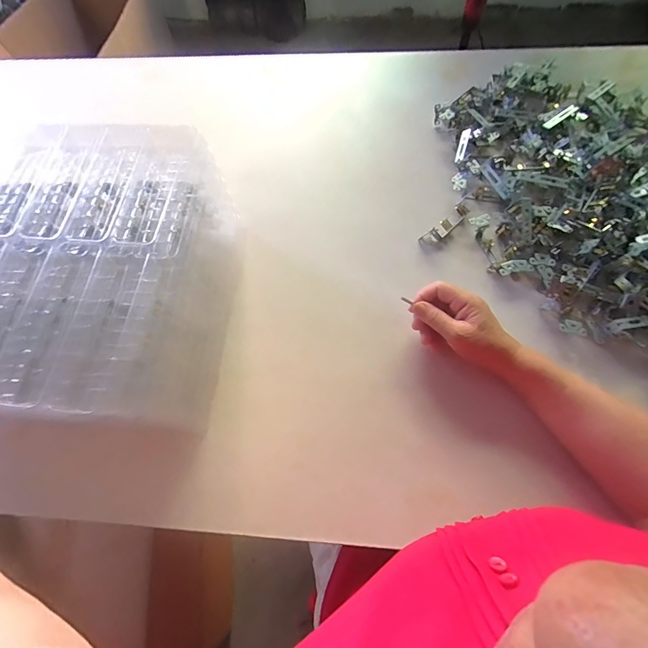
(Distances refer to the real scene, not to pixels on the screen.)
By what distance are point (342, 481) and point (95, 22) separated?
262.5 centimetres

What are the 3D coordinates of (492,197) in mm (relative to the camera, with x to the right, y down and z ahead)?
(277, -208, 567)

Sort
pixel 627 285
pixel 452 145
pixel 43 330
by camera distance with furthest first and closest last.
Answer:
pixel 452 145 > pixel 627 285 > pixel 43 330

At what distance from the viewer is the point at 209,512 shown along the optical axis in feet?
1.357

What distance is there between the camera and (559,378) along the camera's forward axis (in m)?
0.391

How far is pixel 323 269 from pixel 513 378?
0.296 meters

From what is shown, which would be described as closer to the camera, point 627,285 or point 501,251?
point 627,285

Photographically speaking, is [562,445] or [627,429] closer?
[627,429]

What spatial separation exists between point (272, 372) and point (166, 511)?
0.207 m

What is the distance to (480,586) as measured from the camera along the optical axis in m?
0.241

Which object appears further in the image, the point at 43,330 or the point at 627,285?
the point at 627,285

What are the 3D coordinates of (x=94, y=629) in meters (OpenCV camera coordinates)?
(-0.418, 0.558, 0.630)

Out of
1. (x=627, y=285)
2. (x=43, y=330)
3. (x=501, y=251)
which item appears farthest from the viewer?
(x=501, y=251)

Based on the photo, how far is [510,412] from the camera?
42.9cm

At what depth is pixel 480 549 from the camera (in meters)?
0.274

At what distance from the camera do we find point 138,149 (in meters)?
0.417

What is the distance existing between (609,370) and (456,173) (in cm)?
37.5

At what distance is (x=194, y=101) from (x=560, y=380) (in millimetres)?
817

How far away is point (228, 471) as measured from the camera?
1.403ft

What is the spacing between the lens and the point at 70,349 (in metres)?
0.338

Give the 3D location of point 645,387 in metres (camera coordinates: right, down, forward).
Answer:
(0.416, 0.083, 0.447)

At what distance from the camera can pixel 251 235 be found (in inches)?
22.24

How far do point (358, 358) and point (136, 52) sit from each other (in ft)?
6.577
